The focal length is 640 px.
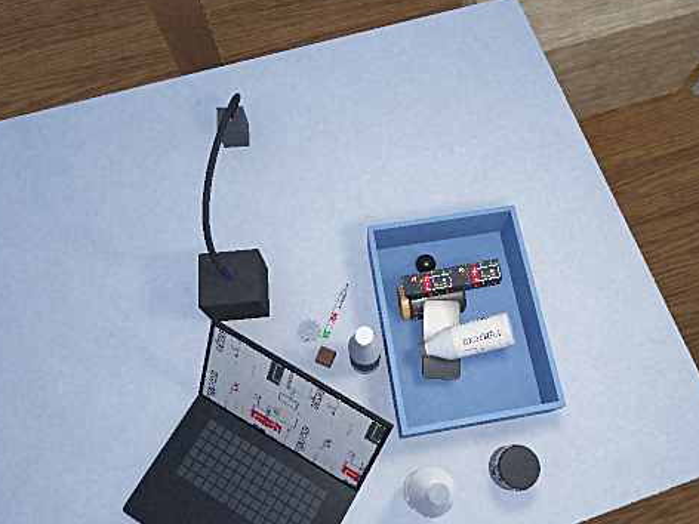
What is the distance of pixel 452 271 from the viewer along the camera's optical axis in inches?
45.10

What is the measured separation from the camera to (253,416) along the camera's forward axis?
48.09 inches

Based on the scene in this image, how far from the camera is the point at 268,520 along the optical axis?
1.19m

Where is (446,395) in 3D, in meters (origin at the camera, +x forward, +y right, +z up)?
(1.260, 0.193, -0.265)

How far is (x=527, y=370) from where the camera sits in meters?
1.27

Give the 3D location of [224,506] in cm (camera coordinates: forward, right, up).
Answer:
(120.2, -22.7, -44.8)

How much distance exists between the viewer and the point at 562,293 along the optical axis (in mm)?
1321

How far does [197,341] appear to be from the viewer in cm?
131.4

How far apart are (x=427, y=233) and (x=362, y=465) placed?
472 millimetres

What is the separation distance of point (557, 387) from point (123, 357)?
0.84 m

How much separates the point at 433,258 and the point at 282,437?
0.46 meters

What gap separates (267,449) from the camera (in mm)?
1232

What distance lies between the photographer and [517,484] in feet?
3.67

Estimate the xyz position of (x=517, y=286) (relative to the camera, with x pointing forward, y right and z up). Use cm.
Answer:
(129.1, 34.6, -5.1)

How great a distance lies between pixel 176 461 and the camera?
4.039ft

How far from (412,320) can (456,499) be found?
0.35 m
